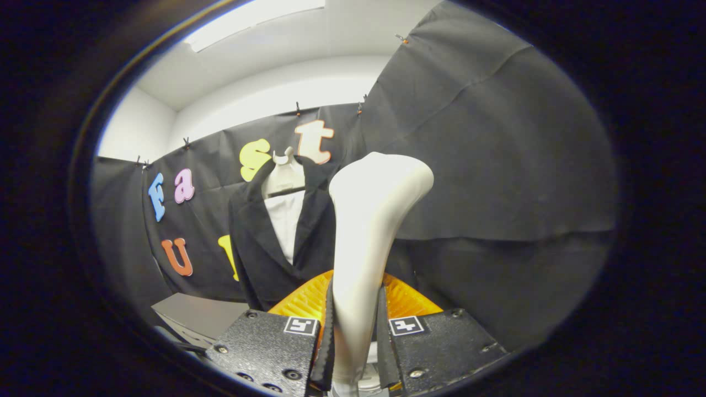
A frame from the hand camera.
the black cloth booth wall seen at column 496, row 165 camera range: 0.246 meters
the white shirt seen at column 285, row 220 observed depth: 0.387 meters
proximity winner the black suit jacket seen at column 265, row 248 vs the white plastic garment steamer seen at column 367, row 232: The white plastic garment steamer
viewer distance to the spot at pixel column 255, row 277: 0.347 meters
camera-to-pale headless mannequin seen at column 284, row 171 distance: 0.419 meters
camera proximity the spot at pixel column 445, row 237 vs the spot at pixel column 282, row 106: The spot at pixel column 445, row 237
